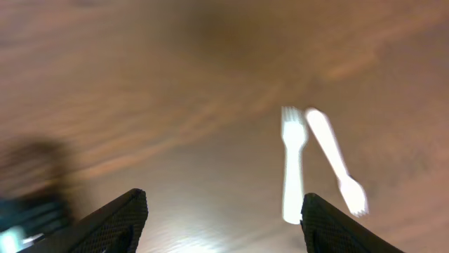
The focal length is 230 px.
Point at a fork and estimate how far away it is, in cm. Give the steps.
Position in the image: (295, 136)
Opposite edges: (294, 108), (294, 223)
Size in pixels = 223 - 108 = 115 px
Physical size ≈ 16.2 cm
Depth = focal length × physical size / size in pixels = 230 × 16.2 / 115 = 32.4 cm
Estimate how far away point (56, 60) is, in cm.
32.9
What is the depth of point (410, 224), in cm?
31.7
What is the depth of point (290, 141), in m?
0.324
